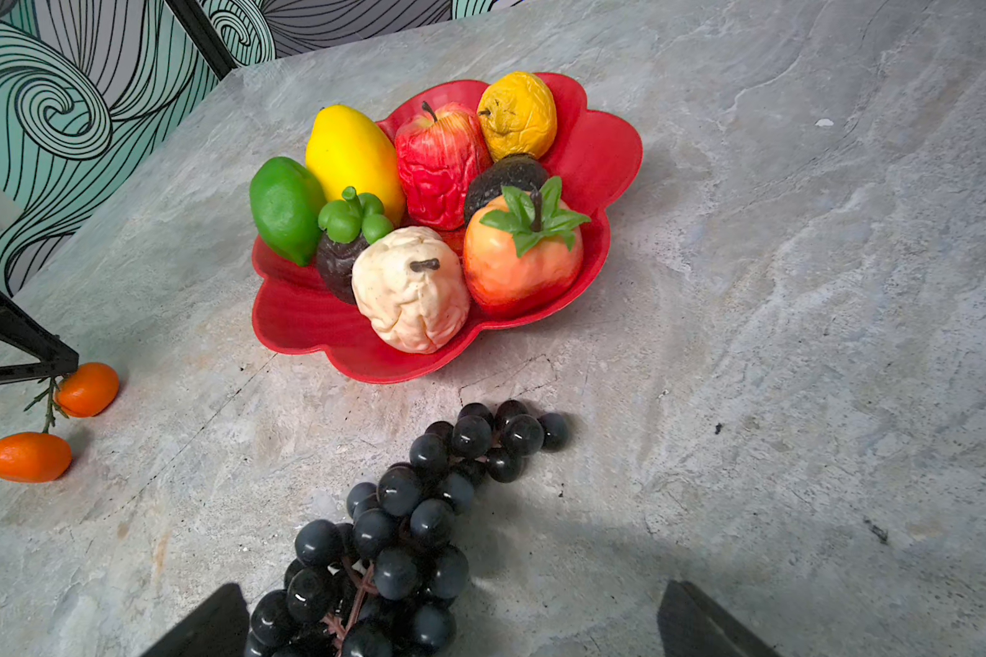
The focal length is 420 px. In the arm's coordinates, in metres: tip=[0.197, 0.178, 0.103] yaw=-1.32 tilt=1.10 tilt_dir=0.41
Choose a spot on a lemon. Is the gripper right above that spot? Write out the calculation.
Lemon: pixel (516, 110)
Where the gripper would land: (522, 637)
Error right in the image ≈ 0.035 m
Error up in the image ≈ 0.259 m
Image right, in the arm's axes = (cos(yaw), sin(yaw)) = (cos(-1.32), sin(-1.32)) = (0.248, -0.969)
Image up, in the arm's axes = (-sin(yaw), cos(yaw)) = (0.969, 0.248)
Move = error right · image right + error up · image up = 0.035 · (0.248, -0.969) + 0.259 · (0.969, 0.248) = (0.260, 0.030) m
Target = tip + move = (0.197, 0.178) + (0.260, 0.030) = (0.457, 0.208) m
Length of the move = √(0.260² + 0.030²) = 0.262 m
Lined up (within 0.02 m)? 0.262 ≥ 0.02, so no
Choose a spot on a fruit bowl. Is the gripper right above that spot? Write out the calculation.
Fruit bowl: pixel (305, 321)
Where the gripper would land: (522, 637)
Error right in the image ≈ -0.119 m
Error up in the image ≈ 0.167 m
Image right, in the arm's axes = (cos(yaw), sin(yaw)) = (cos(-1.32), sin(-1.32)) = (0.248, -0.969)
Image up, in the arm's axes = (-sin(yaw), cos(yaw)) = (0.969, 0.248)
Move = error right · image right + error up · image up = -0.119 · (0.248, -0.969) + 0.167 · (0.969, 0.248) = (0.132, 0.157) m
Target = tip + move = (0.197, 0.178) + (0.132, 0.157) = (0.329, 0.335) m
Length of the move = √(0.132² + 0.157²) = 0.205 m
Lined up (within 0.02 m)? 0.205 ≥ 0.02, so no
